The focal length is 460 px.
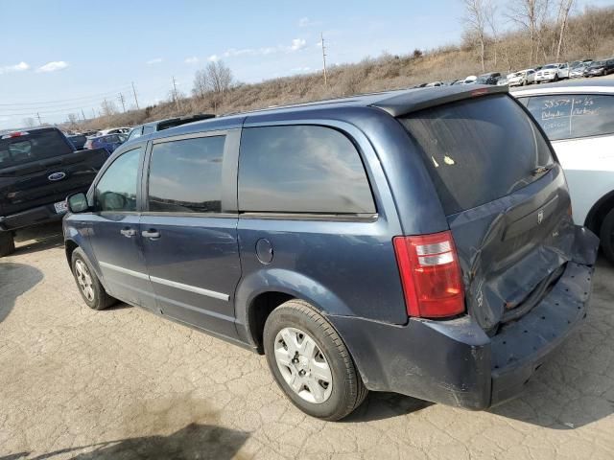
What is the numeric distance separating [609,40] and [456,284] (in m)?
72.8

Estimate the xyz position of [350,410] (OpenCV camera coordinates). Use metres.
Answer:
(0.24, 1.00, 2.55)

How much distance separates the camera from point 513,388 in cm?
214

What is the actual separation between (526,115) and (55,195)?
711 cm

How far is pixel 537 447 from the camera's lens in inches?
91.0

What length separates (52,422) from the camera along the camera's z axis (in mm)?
3117

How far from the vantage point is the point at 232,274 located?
2.85 meters

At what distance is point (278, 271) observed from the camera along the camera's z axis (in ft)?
8.32

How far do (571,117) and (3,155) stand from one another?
8.53 meters

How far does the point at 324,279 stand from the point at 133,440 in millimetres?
1649

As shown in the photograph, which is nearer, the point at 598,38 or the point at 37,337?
the point at 37,337

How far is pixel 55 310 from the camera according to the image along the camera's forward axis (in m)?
5.06

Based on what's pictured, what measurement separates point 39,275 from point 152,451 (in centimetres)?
466

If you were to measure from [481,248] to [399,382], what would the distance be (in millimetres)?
760

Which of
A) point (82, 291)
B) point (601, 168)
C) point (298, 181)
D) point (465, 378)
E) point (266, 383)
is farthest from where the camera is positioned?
point (82, 291)

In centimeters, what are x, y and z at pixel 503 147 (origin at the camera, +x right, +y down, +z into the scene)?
(108, -46, 254)

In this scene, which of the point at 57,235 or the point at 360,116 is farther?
the point at 57,235

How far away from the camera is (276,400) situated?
9.80ft

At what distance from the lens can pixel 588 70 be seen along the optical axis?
37.7 metres

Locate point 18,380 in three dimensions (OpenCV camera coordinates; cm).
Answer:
(-233, 122, 372)

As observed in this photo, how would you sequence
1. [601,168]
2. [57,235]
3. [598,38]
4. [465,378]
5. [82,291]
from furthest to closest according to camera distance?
[598,38] > [57,235] > [82,291] > [601,168] > [465,378]

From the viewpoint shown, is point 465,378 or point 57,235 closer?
point 465,378

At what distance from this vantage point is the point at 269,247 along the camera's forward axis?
256 cm
